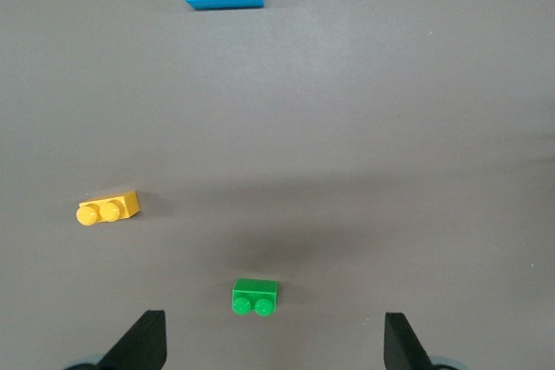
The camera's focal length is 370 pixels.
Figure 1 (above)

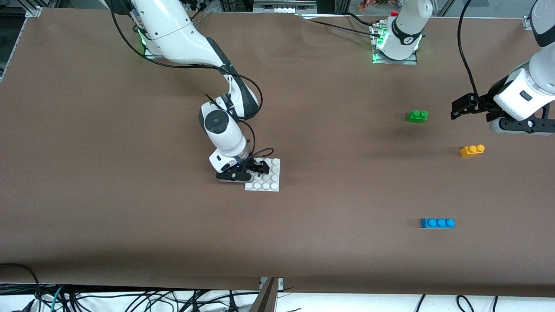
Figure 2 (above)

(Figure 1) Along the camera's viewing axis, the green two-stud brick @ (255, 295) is 528 mm out.
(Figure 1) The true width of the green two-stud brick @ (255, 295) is 64 mm.
